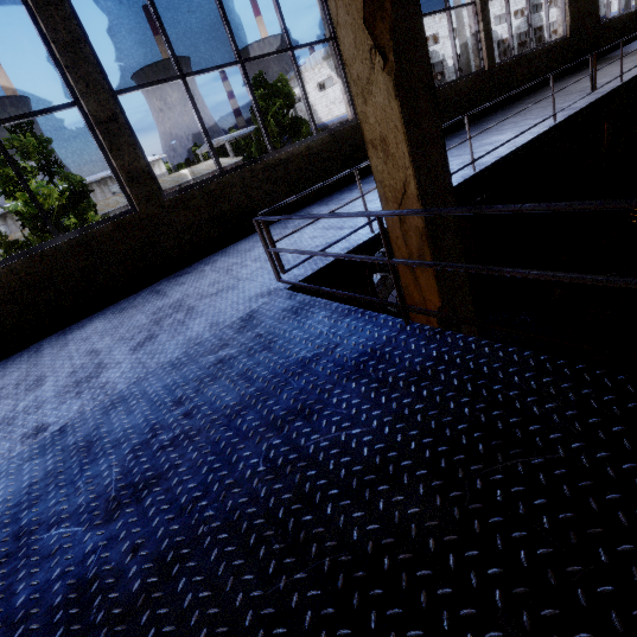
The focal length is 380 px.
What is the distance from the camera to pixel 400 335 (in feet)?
6.91

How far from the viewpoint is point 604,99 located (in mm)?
6541

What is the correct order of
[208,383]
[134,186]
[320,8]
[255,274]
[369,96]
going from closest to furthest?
[208,383] < [369,96] < [255,274] < [134,186] < [320,8]

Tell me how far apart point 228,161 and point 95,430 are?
94.0 ft

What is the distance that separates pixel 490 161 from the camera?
4778 millimetres

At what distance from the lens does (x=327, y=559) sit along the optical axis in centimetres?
120

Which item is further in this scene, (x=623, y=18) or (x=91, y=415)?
(x=623, y=18)

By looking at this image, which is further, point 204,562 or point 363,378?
point 363,378

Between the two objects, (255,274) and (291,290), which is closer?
(291,290)

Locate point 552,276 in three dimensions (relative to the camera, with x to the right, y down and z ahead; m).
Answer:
(0.83, -0.15, 1.38)

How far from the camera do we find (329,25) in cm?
584

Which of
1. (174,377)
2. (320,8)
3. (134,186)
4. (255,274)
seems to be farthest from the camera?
(320,8)

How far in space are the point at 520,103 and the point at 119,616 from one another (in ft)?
35.0

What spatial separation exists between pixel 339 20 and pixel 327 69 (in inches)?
1774

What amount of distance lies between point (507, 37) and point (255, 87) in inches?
1582

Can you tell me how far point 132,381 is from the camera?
267 centimetres

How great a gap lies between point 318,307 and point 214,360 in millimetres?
807

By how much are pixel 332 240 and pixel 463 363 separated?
8.44ft

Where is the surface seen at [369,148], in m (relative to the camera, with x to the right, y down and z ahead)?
(0.45, -1.52, 3.33)

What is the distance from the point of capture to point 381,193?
352 cm

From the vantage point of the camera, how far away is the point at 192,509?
153 cm

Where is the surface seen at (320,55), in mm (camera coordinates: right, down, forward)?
(239, -28620, 39577)

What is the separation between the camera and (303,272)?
3481 mm
